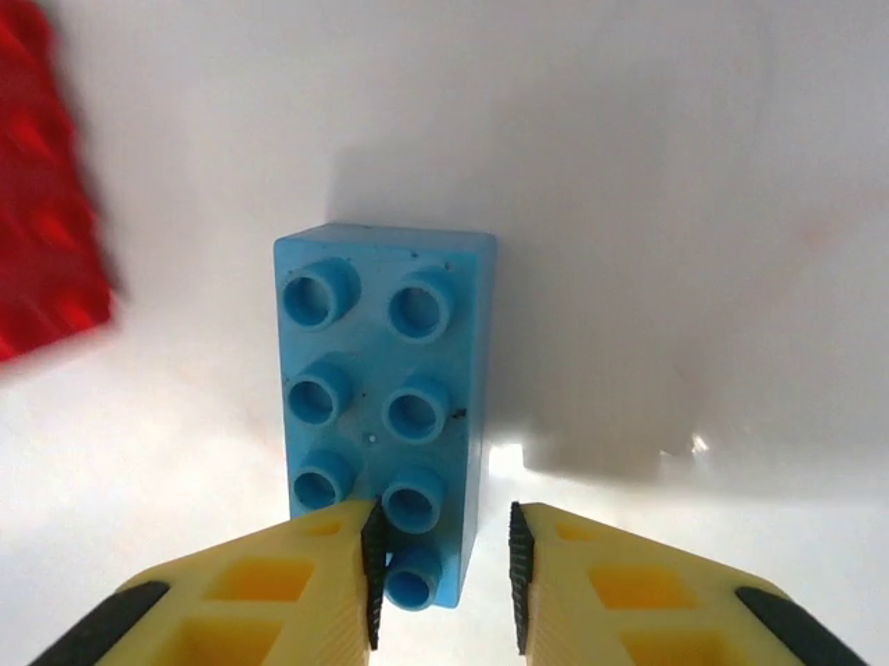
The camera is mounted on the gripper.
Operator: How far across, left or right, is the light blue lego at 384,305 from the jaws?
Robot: 0.4in to the left.
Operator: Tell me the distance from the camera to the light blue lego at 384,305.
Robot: 3.1in.
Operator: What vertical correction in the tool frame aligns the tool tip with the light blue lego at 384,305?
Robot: 1.6in up.
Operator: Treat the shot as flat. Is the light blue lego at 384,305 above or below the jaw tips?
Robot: Above.
